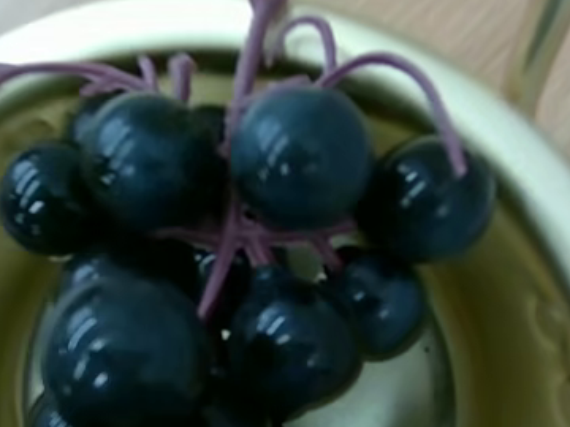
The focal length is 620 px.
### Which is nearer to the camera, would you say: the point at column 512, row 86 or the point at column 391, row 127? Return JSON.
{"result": "point at column 391, row 127"}

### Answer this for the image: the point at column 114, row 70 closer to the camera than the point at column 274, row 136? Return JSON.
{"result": false}

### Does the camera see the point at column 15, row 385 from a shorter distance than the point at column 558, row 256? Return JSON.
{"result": false}

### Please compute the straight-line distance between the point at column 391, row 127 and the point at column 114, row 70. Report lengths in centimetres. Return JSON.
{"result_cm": 5}

